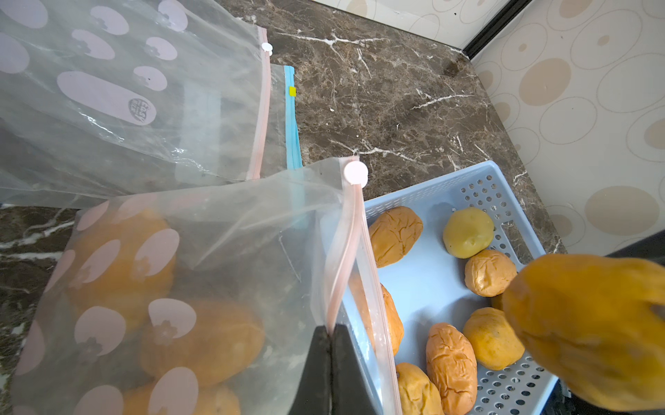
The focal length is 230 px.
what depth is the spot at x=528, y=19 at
62.4 cm
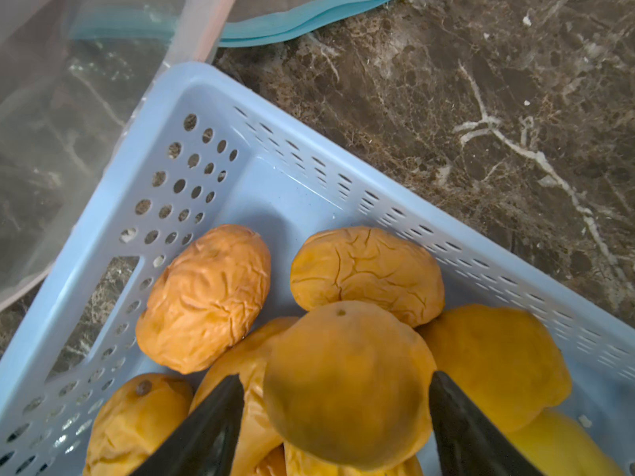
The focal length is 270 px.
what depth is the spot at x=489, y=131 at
18.5 cm
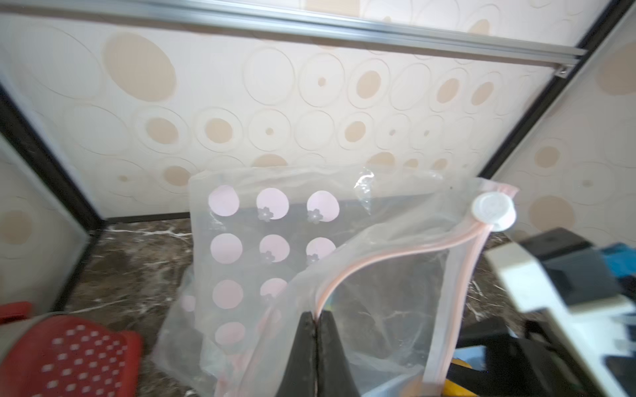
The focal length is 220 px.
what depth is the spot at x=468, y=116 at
64.9 cm
